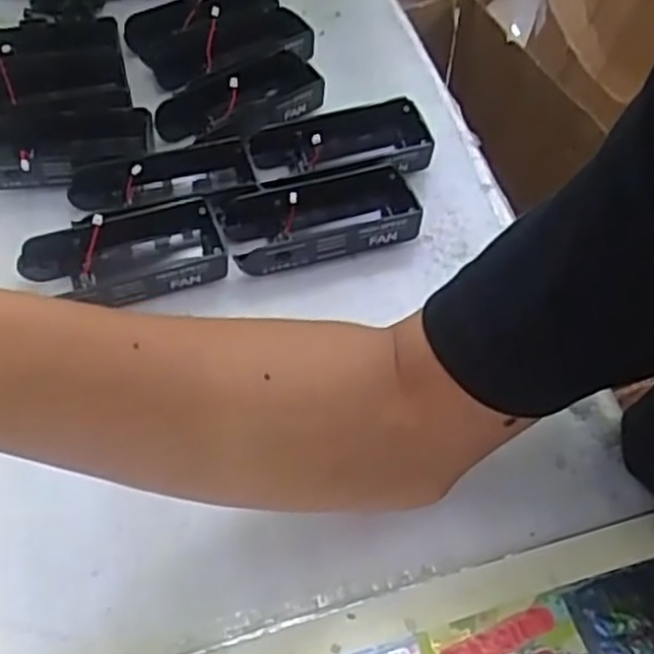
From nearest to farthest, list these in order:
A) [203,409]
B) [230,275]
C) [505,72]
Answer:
[203,409], [230,275], [505,72]

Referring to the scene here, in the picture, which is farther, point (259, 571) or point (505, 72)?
point (505, 72)

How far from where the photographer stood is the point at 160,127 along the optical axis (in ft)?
1.60

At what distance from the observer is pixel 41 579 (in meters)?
0.34

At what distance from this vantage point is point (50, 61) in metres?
0.51

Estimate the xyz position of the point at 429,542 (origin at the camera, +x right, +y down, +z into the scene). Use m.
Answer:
(0.046, 0.097, 0.355)

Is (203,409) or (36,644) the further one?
(36,644)

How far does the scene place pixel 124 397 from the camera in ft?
0.75

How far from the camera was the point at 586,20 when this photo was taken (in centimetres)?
115.9

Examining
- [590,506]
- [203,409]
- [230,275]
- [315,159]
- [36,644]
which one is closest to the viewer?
[203,409]

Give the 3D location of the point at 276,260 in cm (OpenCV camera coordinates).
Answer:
(-2.8, -3.7, 42.3)

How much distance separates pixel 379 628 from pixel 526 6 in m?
1.76

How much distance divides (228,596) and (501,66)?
0.72m

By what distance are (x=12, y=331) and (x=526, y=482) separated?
0.26m

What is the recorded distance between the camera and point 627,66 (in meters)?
1.04

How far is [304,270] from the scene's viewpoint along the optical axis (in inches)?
17.20

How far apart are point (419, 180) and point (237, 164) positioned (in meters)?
0.11

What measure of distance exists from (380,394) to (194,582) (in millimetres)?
122

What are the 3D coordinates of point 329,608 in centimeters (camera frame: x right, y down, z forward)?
(0.1, 12.0, 33.4)

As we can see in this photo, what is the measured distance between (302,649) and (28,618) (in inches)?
4.65

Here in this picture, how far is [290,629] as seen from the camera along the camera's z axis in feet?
1.07

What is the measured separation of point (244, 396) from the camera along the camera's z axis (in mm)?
258

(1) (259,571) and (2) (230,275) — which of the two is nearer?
(1) (259,571)
